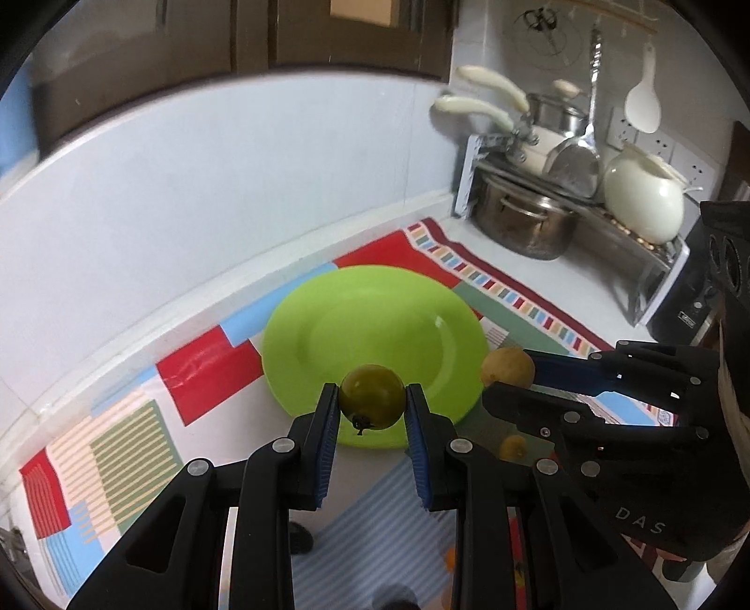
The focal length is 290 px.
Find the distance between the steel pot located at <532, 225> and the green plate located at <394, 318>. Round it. about 28cm
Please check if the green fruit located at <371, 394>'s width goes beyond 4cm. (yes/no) no
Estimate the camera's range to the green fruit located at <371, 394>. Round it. about 11cm
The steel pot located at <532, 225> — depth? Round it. about 39cm
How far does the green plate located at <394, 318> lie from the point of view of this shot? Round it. about 31cm
